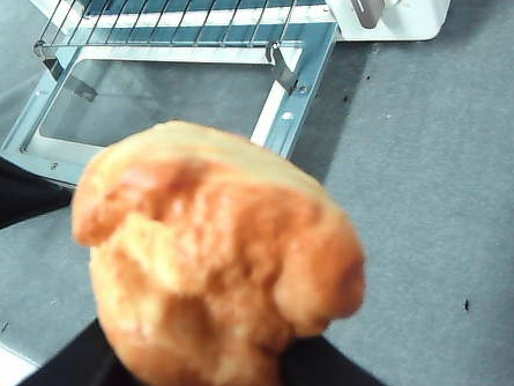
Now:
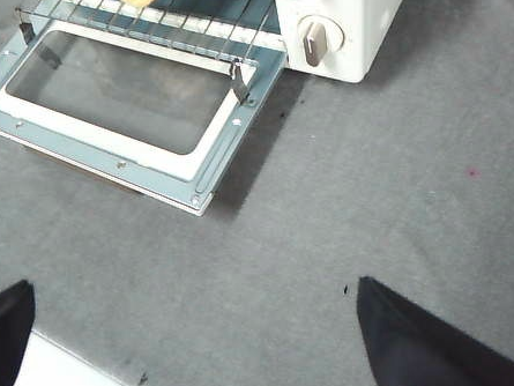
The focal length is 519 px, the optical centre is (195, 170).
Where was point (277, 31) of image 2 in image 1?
[321, 1]
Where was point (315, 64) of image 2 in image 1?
[373, 25]
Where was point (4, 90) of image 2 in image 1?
[38, 133]
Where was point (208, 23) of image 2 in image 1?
[239, 12]
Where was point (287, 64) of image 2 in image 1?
[339, 36]
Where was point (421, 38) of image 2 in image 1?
out of view
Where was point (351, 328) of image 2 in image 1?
[485, 357]
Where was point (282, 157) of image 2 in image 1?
[353, 149]
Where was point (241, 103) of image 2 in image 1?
[290, 93]
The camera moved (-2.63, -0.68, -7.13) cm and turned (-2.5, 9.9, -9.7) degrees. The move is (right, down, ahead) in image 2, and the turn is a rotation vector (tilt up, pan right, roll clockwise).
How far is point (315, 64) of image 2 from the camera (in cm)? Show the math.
In image 1: (373, 25)
Lens distortion: small
Without the rotation = (373, 25) rotated by (2.5, -9.9, 9.7) degrees = (302, 31)
Disparity in y = 31 - 64 = -33 px
Pixels from centre = 31 - 170 = -139 px
Depth = (focal length · move down - pixels from centre · move ahead) / disparity = (519 · (-0.68) - (-139) · (-7.13)) / (-33) = (-352.92 - 991.07) / (-33) = -1343.99 / (-33) = 40.7 cm
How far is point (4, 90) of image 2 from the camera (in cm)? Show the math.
In image 1: (38, 133)
Lens distortion: small
Without the rotation = (38, 133) rotated by (2.5, -9.9, 9.7) degrees = (-56, 71)
Disparity in x = -56 - 4 = -60 px
Pixels from centre = -56 - 195 = -251 px
Depth = (focal length · move right - pixels from centre · move ahead) / disparity = (519 · (-2.63) - (-251) · (-7.13)) / (-60) = (-1364.97 - 1789.63) / (-60) = -3154.6 / (-60) = 52.6 cm
